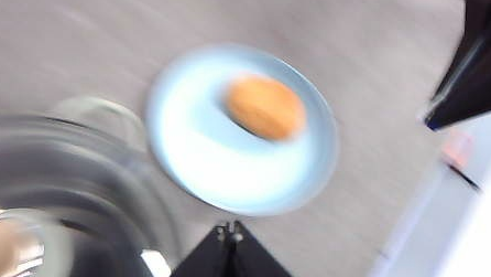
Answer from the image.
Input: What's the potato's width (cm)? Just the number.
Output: 6.3
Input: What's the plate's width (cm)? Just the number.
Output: 22.0
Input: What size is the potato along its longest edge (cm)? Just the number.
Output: 9.5
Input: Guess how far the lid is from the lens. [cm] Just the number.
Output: 30.6
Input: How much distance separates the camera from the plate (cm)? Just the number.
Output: 53.5
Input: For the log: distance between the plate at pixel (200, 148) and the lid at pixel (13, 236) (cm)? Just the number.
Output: 25.5
